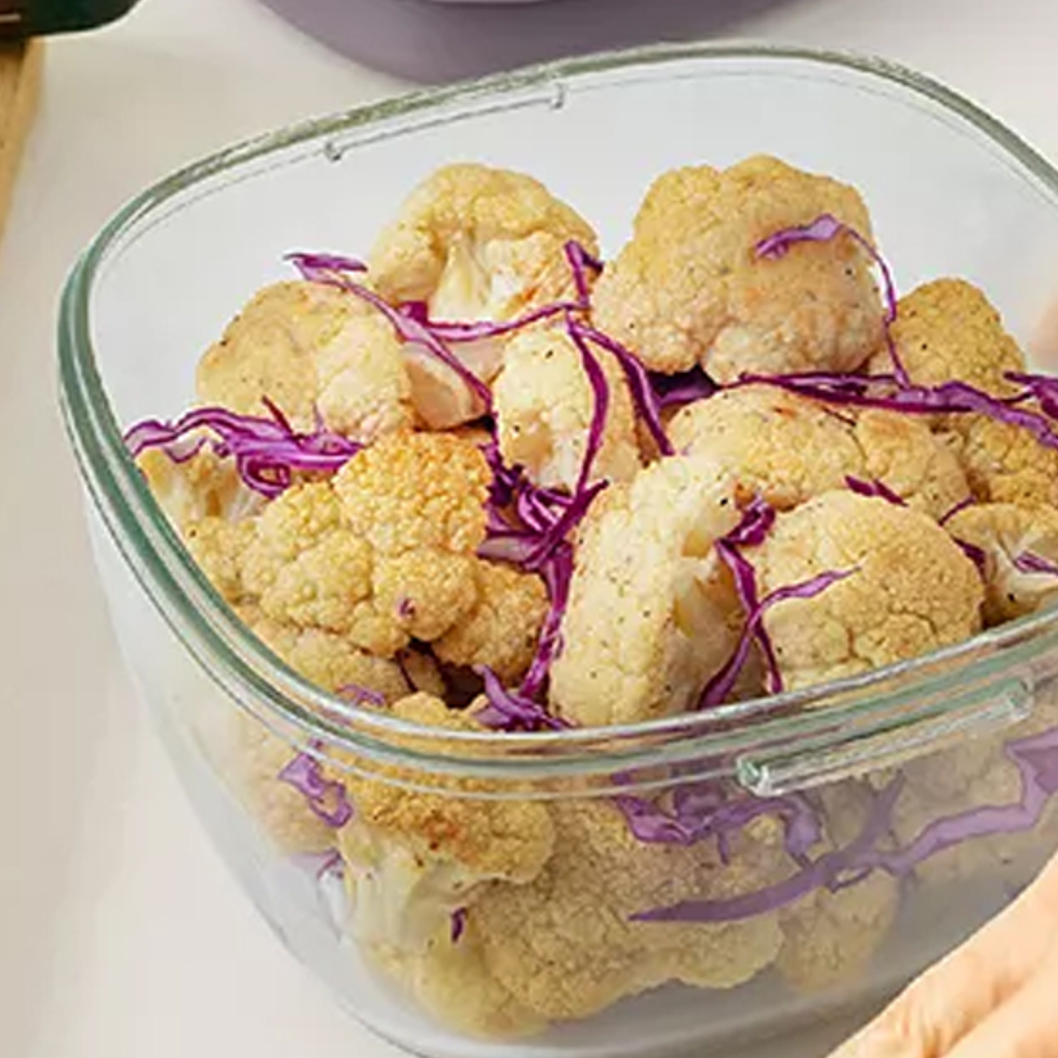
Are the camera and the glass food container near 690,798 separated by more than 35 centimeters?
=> yes
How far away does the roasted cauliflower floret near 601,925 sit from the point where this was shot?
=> 76.6 centimeters
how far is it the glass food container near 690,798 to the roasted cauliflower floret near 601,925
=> 3.0 centimeters
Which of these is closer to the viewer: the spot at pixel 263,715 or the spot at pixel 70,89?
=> the spot at pixel 263,715
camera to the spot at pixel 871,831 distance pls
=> 77.1 centimeters
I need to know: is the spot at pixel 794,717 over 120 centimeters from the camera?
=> no
